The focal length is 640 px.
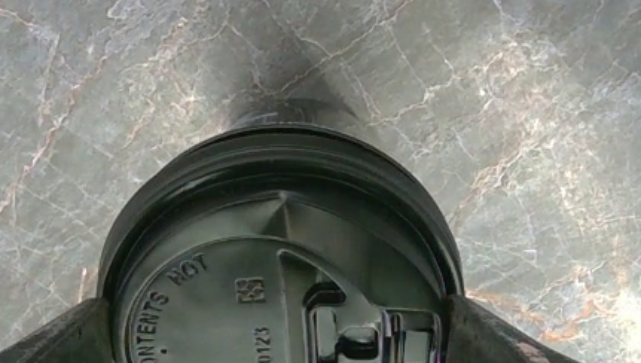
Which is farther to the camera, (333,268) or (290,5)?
(290,5)

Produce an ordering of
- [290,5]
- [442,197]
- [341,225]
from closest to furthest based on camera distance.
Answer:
[341,225]
[290,5]
[442,197]

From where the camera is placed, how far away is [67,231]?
26.3 cm

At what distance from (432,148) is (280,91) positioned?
6.1 centimetres

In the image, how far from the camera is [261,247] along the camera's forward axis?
0.445 ft

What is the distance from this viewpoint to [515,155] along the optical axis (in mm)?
251

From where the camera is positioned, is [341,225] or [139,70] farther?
[139,70]

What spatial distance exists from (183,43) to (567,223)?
16.4 cm

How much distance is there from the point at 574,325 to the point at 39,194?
9.09 inches

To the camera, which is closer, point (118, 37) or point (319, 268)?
point (319, 268)

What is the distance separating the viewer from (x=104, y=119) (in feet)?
0.809

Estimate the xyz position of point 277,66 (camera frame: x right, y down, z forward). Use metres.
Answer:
(-0.016, -0.042, 0.240)

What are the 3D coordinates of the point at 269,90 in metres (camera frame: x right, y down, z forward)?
(-0.019, -0.034, 0.243)

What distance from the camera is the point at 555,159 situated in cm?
25.1

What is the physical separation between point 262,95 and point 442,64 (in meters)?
0.067

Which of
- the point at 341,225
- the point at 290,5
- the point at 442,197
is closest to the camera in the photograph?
the point at 341,225

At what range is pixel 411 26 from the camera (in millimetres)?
235

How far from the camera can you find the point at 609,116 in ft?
0.806

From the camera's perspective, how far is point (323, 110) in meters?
0.246

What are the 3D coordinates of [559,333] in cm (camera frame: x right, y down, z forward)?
(10.2, 6.5, 27.6)

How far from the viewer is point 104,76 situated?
24.1 cm

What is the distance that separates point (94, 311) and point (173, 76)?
0.130m

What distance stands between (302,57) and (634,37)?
0.117 meters
